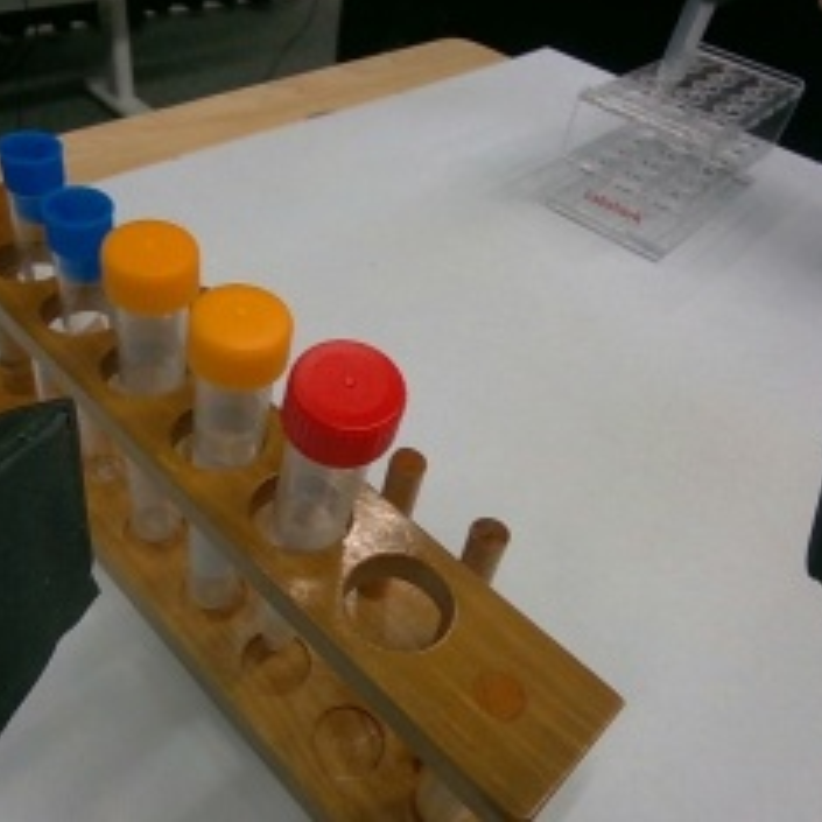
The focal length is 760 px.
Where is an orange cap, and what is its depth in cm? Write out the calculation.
Location: (239, 327)
Edges: (228, 387), (248, 288)
Size in pixels = sqrt((248 - 228)**2 + (387 - 288)**2) = 101 px
Physical size ~ 2.1 cm
Distance from the camera = focal length * physical size / size in pixels = 760 * 2.1 / 101 = 15.8 cm
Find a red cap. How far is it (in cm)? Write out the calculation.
Location: (344, 383)
Edges: (328, 462), (358, 343)
Size in pixels = sqrt((358 - 328)**2 + (462 - 343)**2) = 123 px
Physical size ~ 2.2 cm
Distance from the camera = focal length * physical size / size in pixels = 760 * 2.2 / 123 = 13.6 cm
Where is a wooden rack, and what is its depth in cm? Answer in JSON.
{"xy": [421, 673], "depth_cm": 14.4}
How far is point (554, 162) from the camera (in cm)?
51.4
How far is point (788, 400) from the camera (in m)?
0.36
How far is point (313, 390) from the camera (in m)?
0.13
